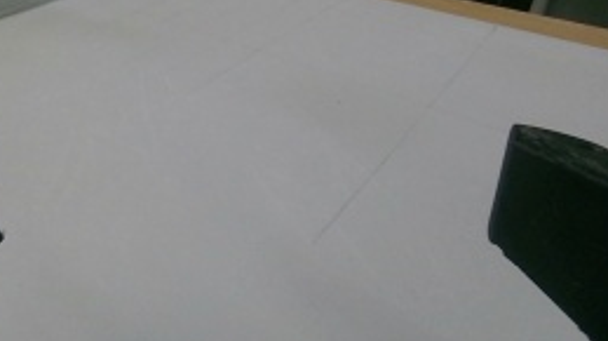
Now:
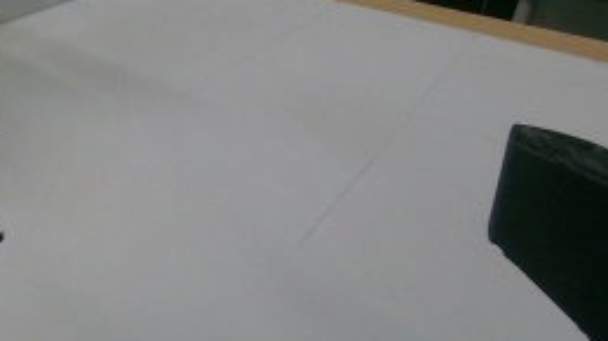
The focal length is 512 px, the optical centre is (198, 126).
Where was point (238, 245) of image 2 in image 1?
[249, 242]
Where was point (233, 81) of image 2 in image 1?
[245, 73]
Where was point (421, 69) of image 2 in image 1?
[438, 62]
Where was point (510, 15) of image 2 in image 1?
[527, 6]
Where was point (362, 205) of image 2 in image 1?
[377, 202]
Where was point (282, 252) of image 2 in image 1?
[295, 249]
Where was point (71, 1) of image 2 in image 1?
out of view
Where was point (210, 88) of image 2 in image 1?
[221, 80]
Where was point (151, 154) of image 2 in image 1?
[161, 147]
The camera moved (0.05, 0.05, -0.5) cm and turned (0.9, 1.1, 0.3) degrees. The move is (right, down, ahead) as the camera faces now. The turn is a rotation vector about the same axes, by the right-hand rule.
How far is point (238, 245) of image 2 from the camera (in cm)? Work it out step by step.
In image 1: (249, 242)
Lens distortion: small
With the camera's turn undone = (249, 242) rotated by (-0.9, -1.1, -0.3) degrees = (240, 250)
Shift in y = 250 - 245 = 5 px, too small to triangulate
Estimated depth ~ 21.6 cm
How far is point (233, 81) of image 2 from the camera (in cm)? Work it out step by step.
In image 1: (245, 73)
Lens distortion: small
With the camera's turn undone = (245, 73) rotated by (-0.9, -1.1, -0.3) degrees = (235, 81)
Shift in x = 235 - 233 = 2 px, too small to triangulate
Estimated depth ~ 33.8 cm
